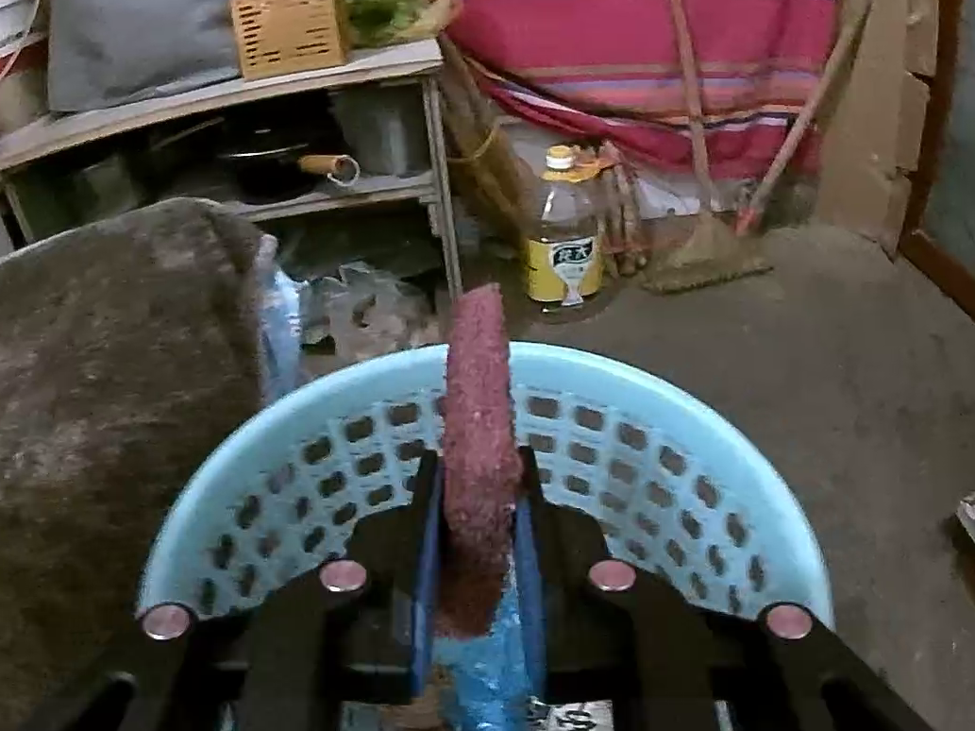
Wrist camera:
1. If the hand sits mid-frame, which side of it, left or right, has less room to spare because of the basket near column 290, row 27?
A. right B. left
B
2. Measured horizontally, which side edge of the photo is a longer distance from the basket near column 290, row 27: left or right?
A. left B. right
B
